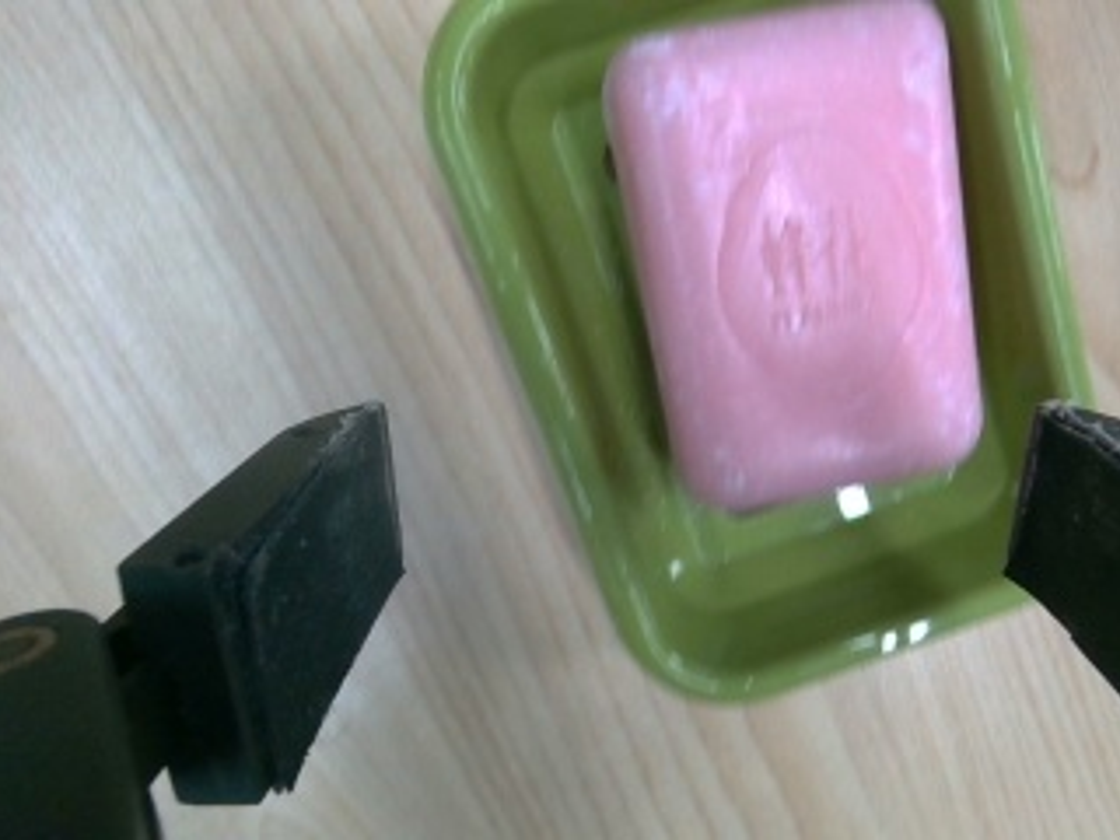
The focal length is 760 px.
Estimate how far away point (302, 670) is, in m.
0.072
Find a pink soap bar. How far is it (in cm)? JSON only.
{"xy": [782, 113], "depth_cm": 11.2}
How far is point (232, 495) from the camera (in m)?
0.071
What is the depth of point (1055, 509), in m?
0.087
